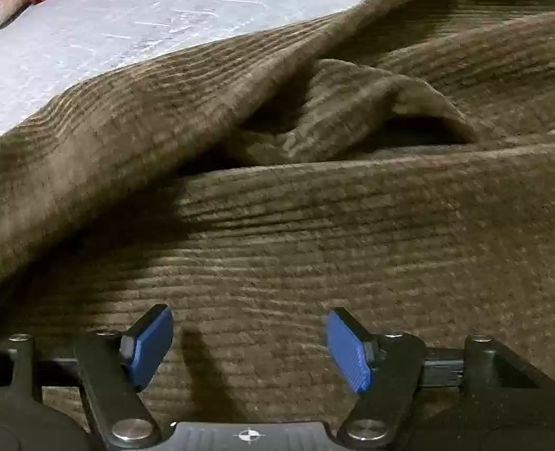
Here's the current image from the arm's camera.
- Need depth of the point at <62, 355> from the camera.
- 82mm
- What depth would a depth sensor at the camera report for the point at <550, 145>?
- 171mm
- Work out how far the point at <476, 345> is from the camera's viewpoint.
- 87mm
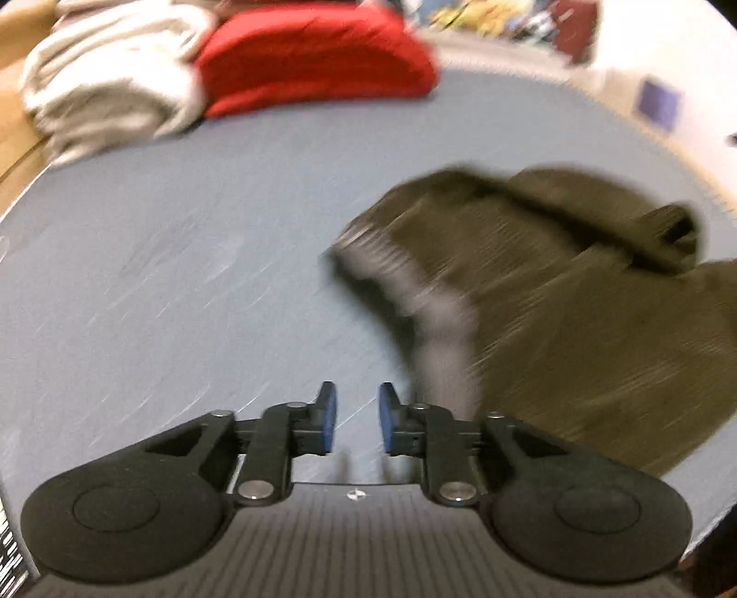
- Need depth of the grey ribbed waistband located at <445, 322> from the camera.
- 246mm
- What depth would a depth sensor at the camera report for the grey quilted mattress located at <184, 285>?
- 355mm
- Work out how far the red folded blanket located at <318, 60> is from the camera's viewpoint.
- 627mm
